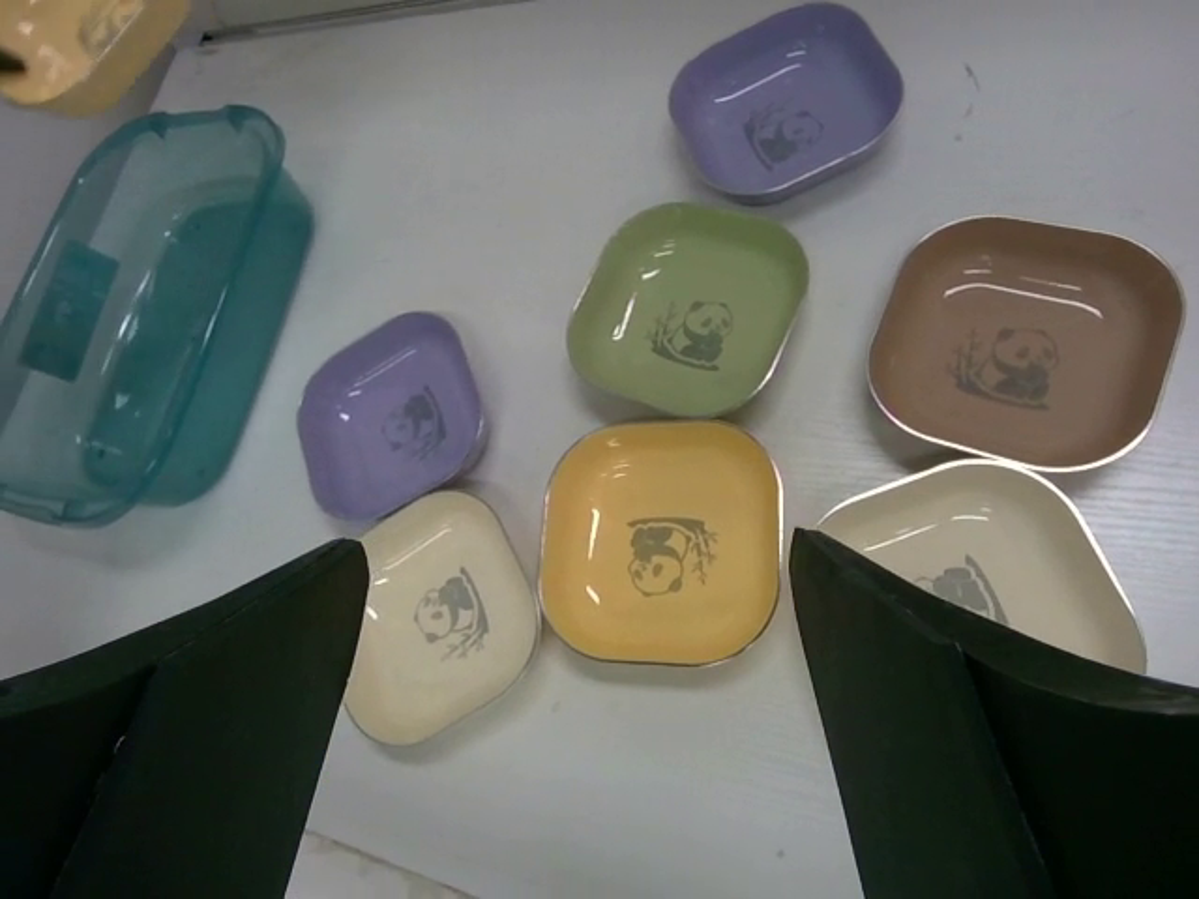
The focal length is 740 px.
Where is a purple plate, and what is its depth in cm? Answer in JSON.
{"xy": [784, 103], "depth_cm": 53.2}
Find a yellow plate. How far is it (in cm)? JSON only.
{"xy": [664, 510], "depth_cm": 46.4}
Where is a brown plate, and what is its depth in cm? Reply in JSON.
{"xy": [1025, 338], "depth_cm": 42.5}
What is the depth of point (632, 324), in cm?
51.7
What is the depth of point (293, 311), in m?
0.636
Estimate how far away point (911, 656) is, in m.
0.091
